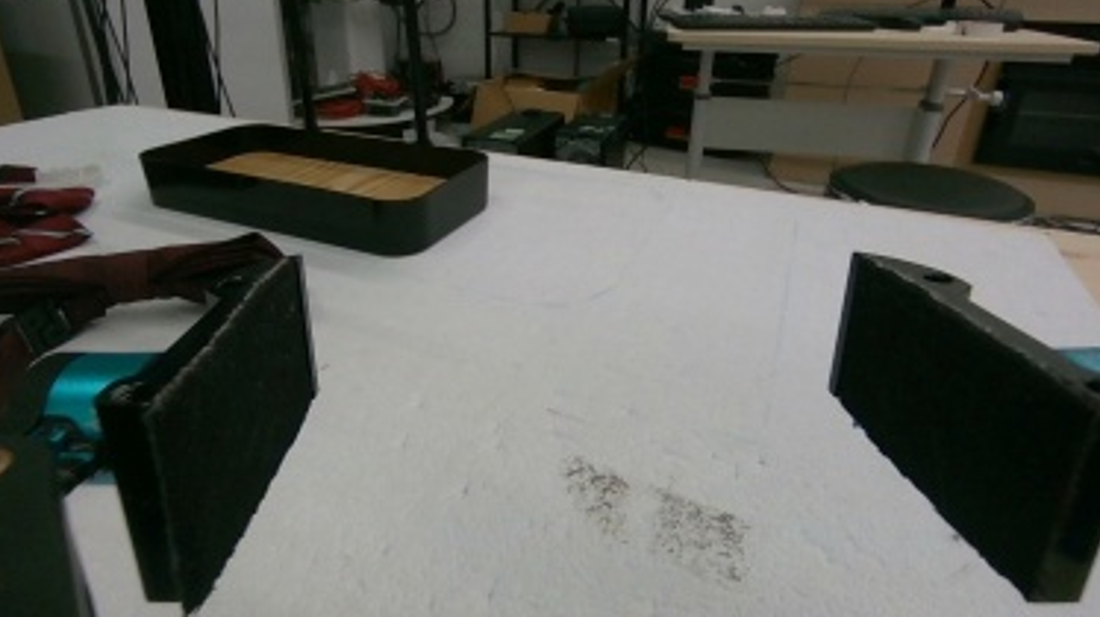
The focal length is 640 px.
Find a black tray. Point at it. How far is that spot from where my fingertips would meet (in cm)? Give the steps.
Where the fingertips would meet: pixel (556, 300), depth ≈ 11.2 cm
Black tray: pixel (313, 192), depth ≈ 32.4 cm
Ahead = object depth - fingertip depth = 32.4 - 11.2 = 21.2 cm
Right of the fingertips ≈ -10.7 cm
Down from the fingertips ≈ -4.2 cm
Total distance = √(ahead² + right² + down²) = √(21.2² + (-10.7)² + (-4.2)²) = 24.1 cm
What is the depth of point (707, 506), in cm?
17.5
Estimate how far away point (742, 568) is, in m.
0.157
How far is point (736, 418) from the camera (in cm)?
21.0
